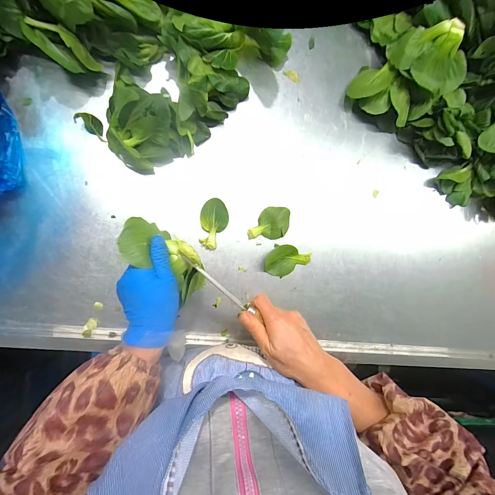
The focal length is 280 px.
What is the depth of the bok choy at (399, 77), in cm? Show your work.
Edges: (345, 91), (464, 91)
Real span ≈ 18.8 cm
Span in pixels = 464 − 345 = 119 px
Distance from the camera = focal length × real span / span in pixels = 280 × 18.8 / 119 = 44.2 cm
